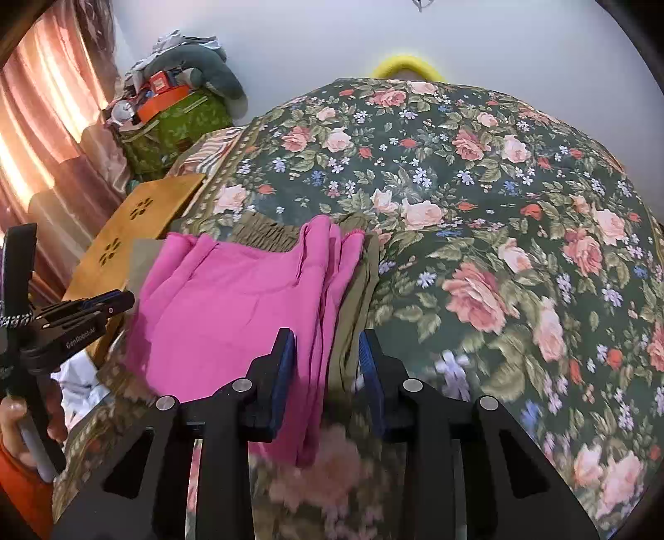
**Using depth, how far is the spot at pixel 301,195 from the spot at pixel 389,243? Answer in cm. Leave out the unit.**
14.8

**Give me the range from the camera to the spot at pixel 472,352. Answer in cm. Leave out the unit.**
12.2

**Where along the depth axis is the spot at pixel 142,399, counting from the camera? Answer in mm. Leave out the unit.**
201

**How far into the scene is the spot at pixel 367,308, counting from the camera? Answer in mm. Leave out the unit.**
164

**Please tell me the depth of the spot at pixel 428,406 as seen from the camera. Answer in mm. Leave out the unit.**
66

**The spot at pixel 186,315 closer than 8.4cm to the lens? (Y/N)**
N

